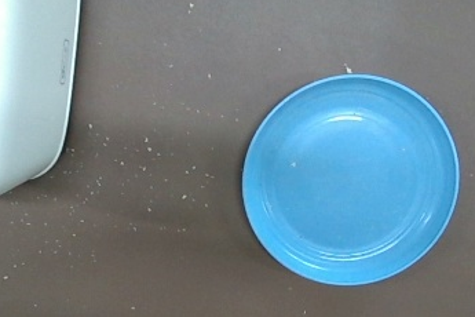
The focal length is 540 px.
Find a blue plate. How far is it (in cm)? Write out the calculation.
Pixel: (350, 175)
Edges: (274, 257), (427, 104)
Span in pixels = √((427 - 274)² + (257 - 104)²) = 216 px
True span ≈ 19.7 cm
Depth = focal length · true span / span in pixels = 540 · 19.7 / 216 = 49.2 cm
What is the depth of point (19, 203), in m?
0.518
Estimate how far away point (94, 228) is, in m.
0.523
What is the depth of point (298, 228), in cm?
51.6
